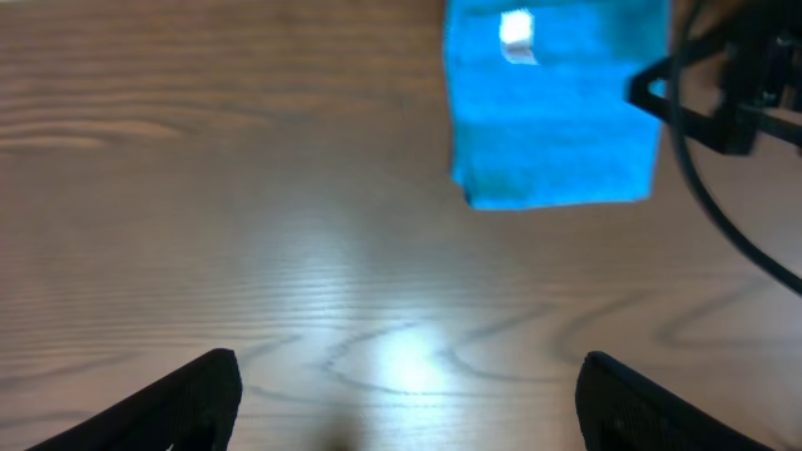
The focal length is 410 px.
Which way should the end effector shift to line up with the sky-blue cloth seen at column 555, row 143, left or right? right
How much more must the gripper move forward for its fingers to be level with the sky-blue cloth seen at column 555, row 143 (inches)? approximately 8.7 in
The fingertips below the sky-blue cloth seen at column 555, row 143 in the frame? yes
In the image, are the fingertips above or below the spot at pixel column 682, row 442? above
